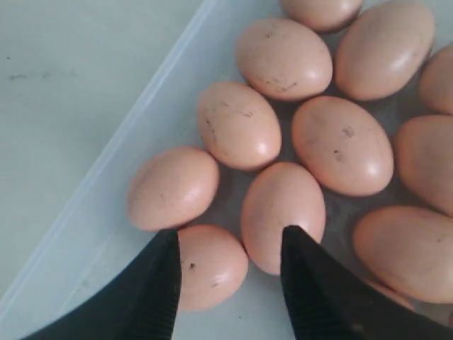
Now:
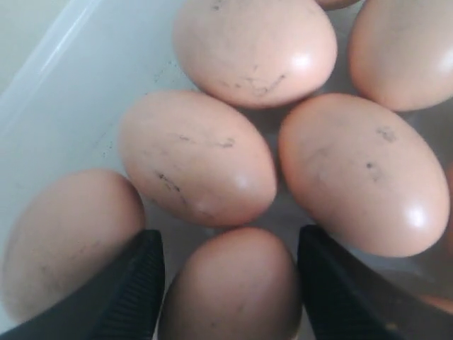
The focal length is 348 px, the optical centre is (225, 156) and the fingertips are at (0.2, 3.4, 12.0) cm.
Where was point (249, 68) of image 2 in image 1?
[277, 74]
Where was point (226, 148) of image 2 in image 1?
[246, 116]
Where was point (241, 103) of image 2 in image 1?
[268, 95]
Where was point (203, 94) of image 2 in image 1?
[247, 86]
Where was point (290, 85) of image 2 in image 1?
[300, 89]
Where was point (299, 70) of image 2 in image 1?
[307, 80]
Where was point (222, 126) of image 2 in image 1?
[249, 104]
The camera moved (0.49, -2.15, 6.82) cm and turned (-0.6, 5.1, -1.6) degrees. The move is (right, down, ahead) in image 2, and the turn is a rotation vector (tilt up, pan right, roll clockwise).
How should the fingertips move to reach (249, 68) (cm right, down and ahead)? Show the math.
Same point in image 1: (277, 74)
Lens distortion: small
Corrected for the turn = (277, 74) rotated by (0.6, -5.1, 1.6) degrees = (248, 72)
Disparity in y = 72 - 68 = 4 px, too small to triangulate
Estimated depth ~ 10.5 cm
Right of the camera = (x - centre x) * depth / focal length = (249 - 225) * 10.5 / 348 = 0.7 cm
Down from the camera = (y - centre y) * depth / focal length = (68 - 156) * 10.5 / 348 = -2.7 cm
Offset = (right, down, depth) - fingertips = (0.7, -2.7, 10.5) - (0.2, 3.4, 12.0) = (0.5, -6.1, -1.5) cm
Between the fingers? no
